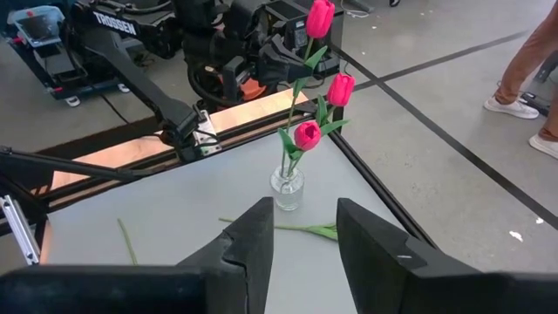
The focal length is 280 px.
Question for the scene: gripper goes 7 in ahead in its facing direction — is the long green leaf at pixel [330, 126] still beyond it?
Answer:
Yes.
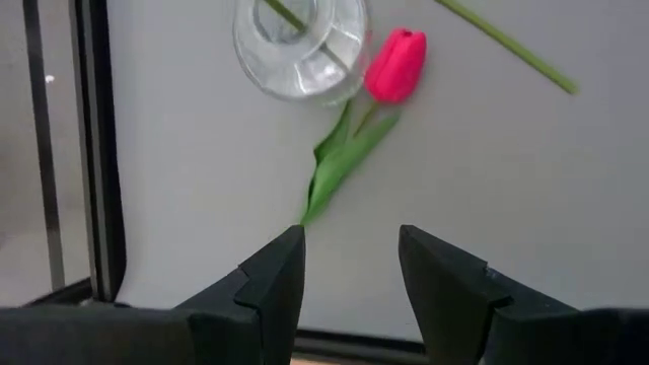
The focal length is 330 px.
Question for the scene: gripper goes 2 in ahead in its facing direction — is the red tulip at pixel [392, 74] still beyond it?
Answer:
Yes.
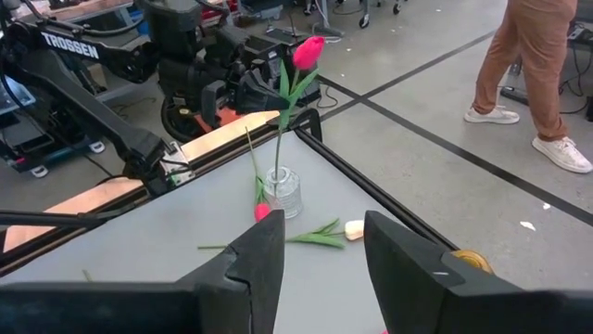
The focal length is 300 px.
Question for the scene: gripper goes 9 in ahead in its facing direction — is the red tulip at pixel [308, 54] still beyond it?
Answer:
Yes.
